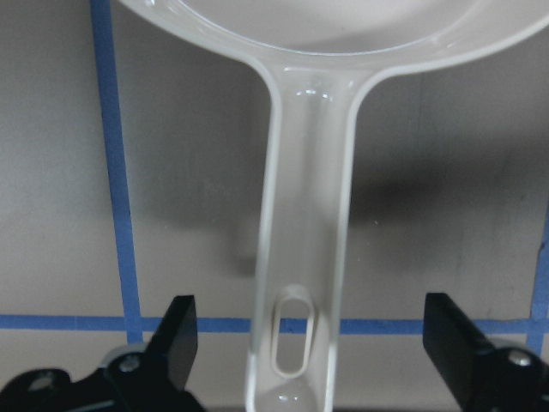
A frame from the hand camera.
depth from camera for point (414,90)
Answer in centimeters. Around 20.2 centimeters
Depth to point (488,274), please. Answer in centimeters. Around 22.6 centimeters
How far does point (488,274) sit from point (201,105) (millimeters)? Around 183 millimeters
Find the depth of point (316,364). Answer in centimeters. Around 17.7 centimeters
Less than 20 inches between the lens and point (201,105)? Yes
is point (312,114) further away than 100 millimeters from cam Yes
